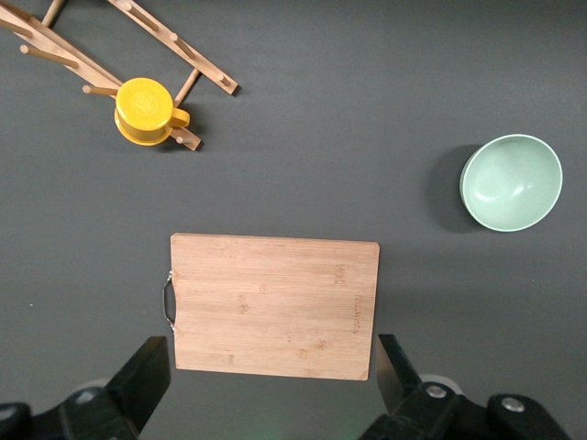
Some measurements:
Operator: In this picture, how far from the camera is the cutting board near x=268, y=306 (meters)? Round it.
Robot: 0.58 m
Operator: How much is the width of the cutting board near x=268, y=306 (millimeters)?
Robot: 325 mm
